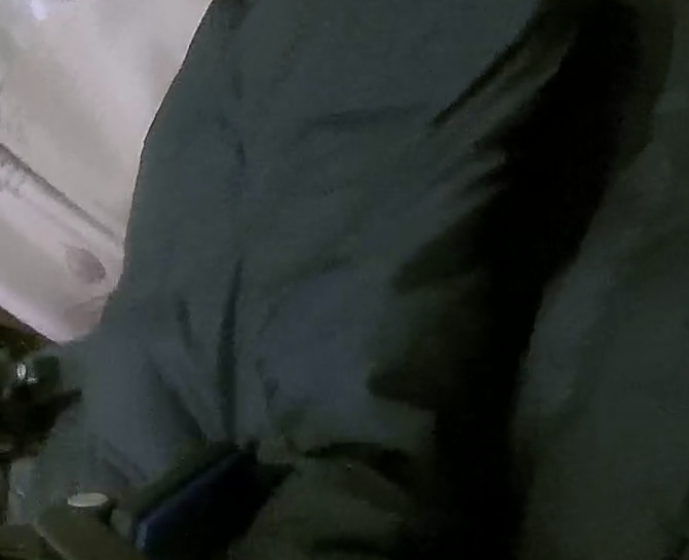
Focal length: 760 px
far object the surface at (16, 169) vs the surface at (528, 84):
surface at (16, 169)
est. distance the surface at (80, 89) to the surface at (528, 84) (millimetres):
661
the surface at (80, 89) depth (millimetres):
706
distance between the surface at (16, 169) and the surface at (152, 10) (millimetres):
291
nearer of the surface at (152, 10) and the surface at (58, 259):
surface at (152, 10)
